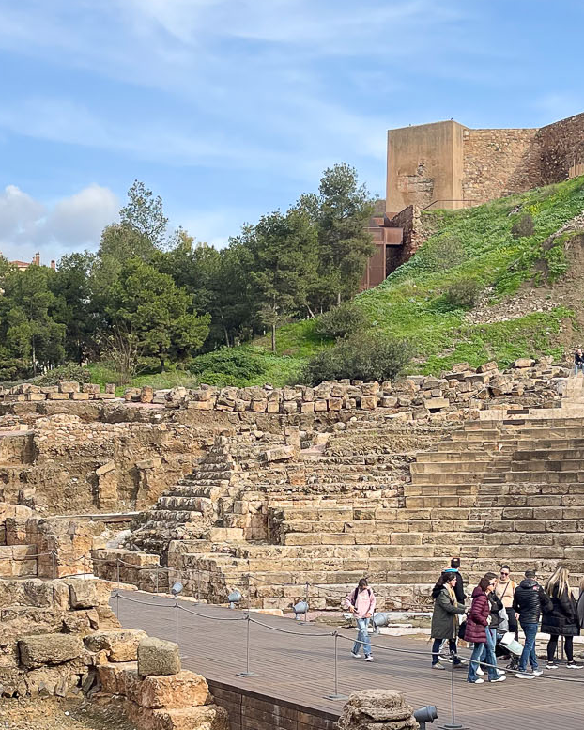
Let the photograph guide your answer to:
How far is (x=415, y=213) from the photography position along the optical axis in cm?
6489

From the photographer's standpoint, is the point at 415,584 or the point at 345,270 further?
the point at 345,270

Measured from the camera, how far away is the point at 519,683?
1294 cm

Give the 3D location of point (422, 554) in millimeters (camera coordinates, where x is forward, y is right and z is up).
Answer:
(20990, 2187, -3151)

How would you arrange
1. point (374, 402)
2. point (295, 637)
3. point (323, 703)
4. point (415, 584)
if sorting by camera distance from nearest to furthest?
point (323, 703)
point (295, 637)
point (415, 584)
point (374, 402)

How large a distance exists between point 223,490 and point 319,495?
1882mm

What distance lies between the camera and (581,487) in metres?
22.0

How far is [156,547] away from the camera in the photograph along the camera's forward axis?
24266mm

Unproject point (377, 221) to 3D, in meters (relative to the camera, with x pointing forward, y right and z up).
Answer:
(63.39, 4.13, 6.78)

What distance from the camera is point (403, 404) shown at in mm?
30062

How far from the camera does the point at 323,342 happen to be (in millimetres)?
50540

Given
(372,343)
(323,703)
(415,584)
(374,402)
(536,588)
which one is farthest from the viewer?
(372,343)

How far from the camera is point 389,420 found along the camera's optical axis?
2867 cm

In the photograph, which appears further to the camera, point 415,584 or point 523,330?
point 523,330

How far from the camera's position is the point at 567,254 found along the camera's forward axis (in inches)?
1977

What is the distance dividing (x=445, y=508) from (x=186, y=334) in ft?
91.3

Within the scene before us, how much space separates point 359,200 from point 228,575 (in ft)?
129

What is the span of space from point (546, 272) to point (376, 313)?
669 centimetres

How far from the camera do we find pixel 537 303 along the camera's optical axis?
49214 millimetres

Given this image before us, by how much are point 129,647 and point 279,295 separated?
39.1 m

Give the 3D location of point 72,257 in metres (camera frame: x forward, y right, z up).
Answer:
(60.05, -10.17, 4.85)

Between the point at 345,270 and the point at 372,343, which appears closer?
the point at 372,343

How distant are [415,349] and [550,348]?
5.05 meters
